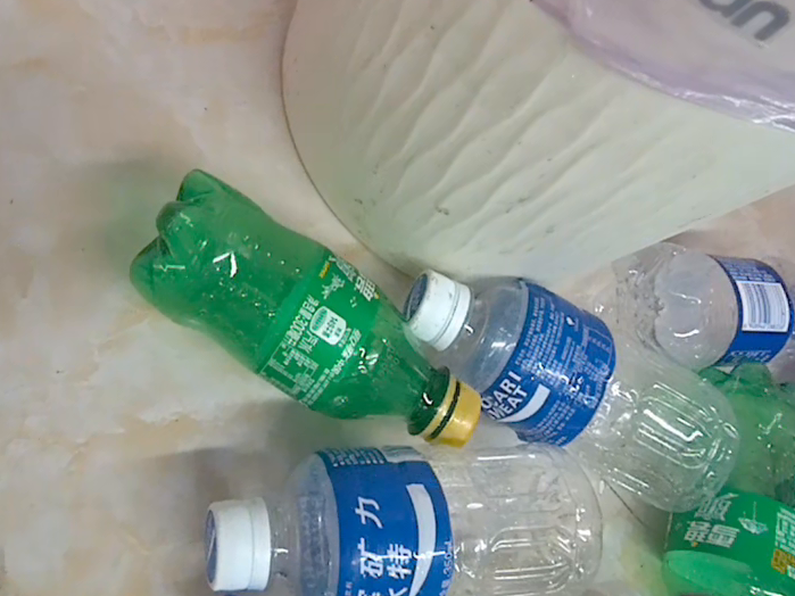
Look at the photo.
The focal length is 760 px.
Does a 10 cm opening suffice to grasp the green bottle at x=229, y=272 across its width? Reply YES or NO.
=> YES
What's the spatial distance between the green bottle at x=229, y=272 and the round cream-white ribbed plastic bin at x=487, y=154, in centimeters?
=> Approximately 11.1 cm.
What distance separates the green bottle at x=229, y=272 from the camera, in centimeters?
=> 31.2 cm.
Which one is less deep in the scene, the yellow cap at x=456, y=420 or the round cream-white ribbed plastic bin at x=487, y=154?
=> The round cream-white ribbed plastic bin is closer.
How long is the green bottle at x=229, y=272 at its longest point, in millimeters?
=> Best guess, 159 mm.
